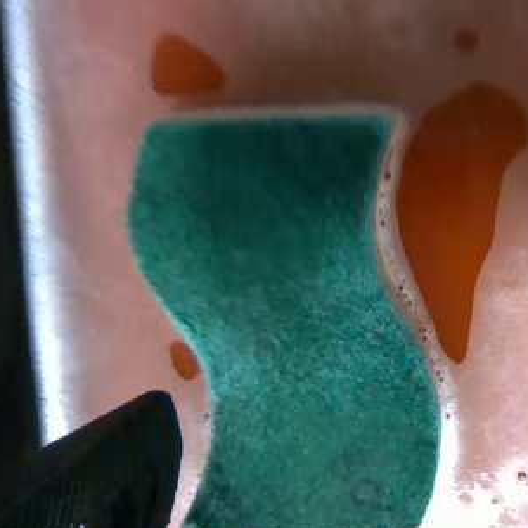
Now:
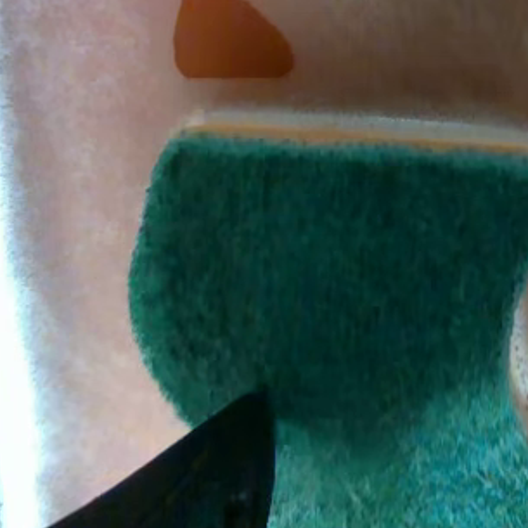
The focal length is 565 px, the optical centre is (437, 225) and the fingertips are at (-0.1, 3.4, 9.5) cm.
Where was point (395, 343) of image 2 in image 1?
[291, 235]
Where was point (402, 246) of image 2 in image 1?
[289, 174]
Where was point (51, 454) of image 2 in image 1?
[76, 360]
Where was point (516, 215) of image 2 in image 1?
[355, 148]
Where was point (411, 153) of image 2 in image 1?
[291, 119]
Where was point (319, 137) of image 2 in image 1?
[238, 116]
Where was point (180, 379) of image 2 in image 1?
[161, 276]
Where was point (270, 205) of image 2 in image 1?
[209, 156]
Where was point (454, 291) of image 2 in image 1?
[325, 200]
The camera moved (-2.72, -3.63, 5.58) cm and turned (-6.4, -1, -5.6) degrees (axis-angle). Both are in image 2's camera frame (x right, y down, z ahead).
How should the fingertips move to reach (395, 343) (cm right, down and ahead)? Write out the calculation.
In image 1: (291, 235)
Lens distortion: small
With the camera's turn undone = (291, 235) rotated by (6.4, 1, 5.6) degrees = (303, 158)
Shift in y = 158 − 343 = -185 px
Pixels from centre = 158 − 225 = -67 px
Depth = (focal length × move down − pixels from centre × move ahead) / shift = (565 × (-3.63) − (-67) × 5.58) / (-185) = (-2050.95 − (-373.86)) / (-185) = -1677.09 / (-185) = 9.1 cm
Right of the camera = (x − centre x) × depth / focal length = (395 − 437) × 9.1 / 565 = -0.7 cm
Down from the camera = (y − centre y) × depth / focal length = (343 − 225) × 9.1 / 565 = 1.9 cm
Offset = (right, down, depth) − fingertips = (-0.7, 1.9, 9.1) − (-0.1, 3.4, 9.5) = (-0.6, -1.5, -0.4) cm
Would closing now pinch that exact spot? maybe
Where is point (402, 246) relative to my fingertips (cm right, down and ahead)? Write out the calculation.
In image 1: (289, 174)
Lens distortion: small
With the camera's turn undone = (289, 174) rotated by (6.4, 1, 5.6) degrees = (306, 96)
Shift in y = 96 − 246 = -150 px
Pixels from centre = 96 − 225 = -129 px
Depth = (focal length × move down − pixels from centre × move ahead) / shift = (565 × (-3.63) − (-129) × 5.58) / (-150) = (-2050.95 − (-719.82)) / (-150) = -1331.13 / (-150) = 8.9 cm
Right of the camera = (x − centre x) × depth / focal length = (402 − 437) × 8.9 / 565 = -0.6 cm
Down from the camera = (y − centre y) × depth / focal length = (246 − 225) × 8.9 / 565 = 0.3 cm
Offset = (right, down, depth) − fingertips = (-0.6, 0.3, 8.9) − (-0.1, 3.4, 9.5) = (-0.5, -3.1, -0.6) cm
Would closing now pinch that exact spot? no
